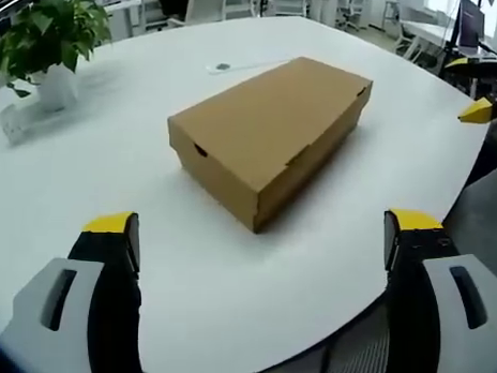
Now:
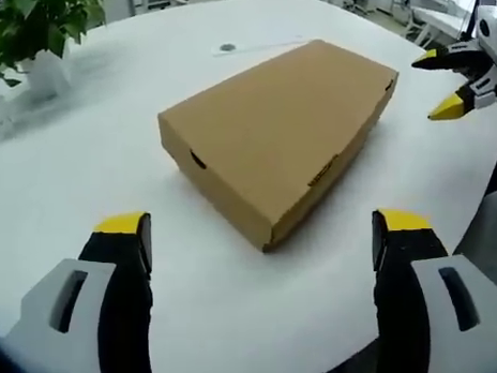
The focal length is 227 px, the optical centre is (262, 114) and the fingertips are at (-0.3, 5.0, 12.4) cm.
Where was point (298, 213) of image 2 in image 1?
[280, 191]
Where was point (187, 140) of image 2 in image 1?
[192, 136]
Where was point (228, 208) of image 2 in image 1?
[224, 192]
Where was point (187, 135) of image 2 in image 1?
[193, 132]
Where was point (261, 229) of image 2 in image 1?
[248, 201]
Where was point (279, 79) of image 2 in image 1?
[265, 90]
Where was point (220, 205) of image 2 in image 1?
[217, 194]
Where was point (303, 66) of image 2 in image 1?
[287, 80]
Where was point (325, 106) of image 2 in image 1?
[302, 109]
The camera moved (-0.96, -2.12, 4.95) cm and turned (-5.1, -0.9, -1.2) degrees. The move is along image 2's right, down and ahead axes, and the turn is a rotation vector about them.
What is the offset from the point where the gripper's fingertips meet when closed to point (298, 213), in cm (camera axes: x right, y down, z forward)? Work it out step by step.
Match in image 1: (280, 191)
Lens distortion: too large to triangulate
Estimated depth ≈ 16.5 cm
Right of the camera ≈ 2.8 cm
Down from the camera ≈ 7.8 cm
From the fingertips = (right, down, depth) - fingertips = (2.8, 7.8, 16.5) - (-0.3, 5.0, 12.4) = (3.1, 2.8, 4.1) cm
Between the fingers? no
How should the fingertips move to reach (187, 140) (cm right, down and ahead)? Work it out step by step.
Match in image 1: (192, 136)
Lens distortion: small
Corrected for the turn = (192, 136) rotated by (5.1, 0.9, 1.2) degrees = (196, 114)
Shift in y = 114 - 140 = -26 px
Pixels from centre = 114 - 114 = 0 px
Depth = (focal length × move down - pixels from centre × move ahead) / shift = (227 × (-2.12) - 0 × 4.95) / (-26) = (-481.24 - 0) / (-26) = -481.24 / (-26) = 18.5 cm
Right of the camera ≈ -6.4 cm
Down from the camera ≈ 2.2 cm
From the fingertips = (right, down, depth) - fingertips = (-6.4, 2.2, 18.5) - (-0.3, 5.0, 12.4) = (-6.1, -2.8, 6.1) cm
Between the fingers? no
